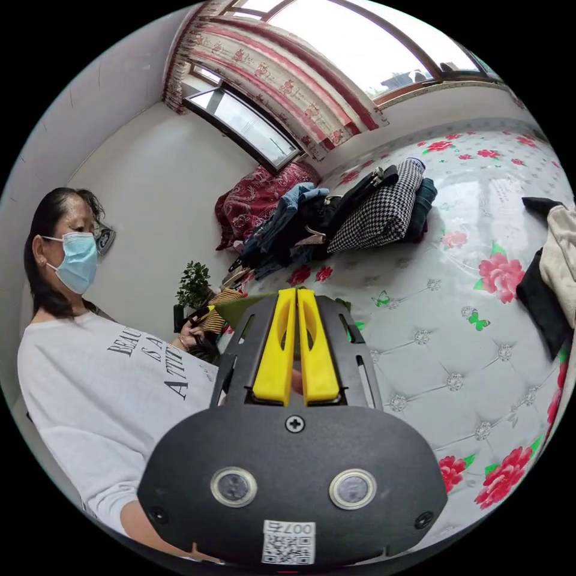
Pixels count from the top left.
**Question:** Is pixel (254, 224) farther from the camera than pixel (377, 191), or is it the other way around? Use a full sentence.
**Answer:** Comparing pixel (254, 224) with pixel (377, 191), the object at greater depth is pixel (254, 224).

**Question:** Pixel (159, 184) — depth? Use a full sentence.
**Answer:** The depth of pixel (159, 184) is 4.2 feet.

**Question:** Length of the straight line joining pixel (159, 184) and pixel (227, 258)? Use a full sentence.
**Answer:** The actual distance between pixel (159, 184) and pixel (227, 258) is close to 3.8 feet.

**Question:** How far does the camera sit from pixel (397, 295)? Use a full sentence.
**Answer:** The camera depth at pixel (397, 295) is 1.3 feet.

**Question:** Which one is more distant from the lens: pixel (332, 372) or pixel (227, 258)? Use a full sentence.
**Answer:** From the camera's viewpoint, the farther of pixel (332, 372) and pixel (227, 258) is pixel (227, 258).

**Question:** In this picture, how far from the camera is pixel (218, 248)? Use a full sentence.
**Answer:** In camera coordinates, pixel (218, 248) has a depth of 5.5 feet.

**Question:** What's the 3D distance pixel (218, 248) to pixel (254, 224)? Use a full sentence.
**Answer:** The 3D distance between pixel (218, 248) and pixel (254, 224) comes to 1.8 feet.

